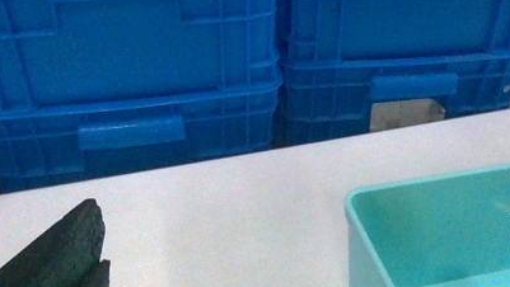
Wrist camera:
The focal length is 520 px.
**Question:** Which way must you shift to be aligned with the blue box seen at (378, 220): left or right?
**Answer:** right

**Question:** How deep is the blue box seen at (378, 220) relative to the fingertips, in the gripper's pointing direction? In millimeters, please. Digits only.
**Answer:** 171

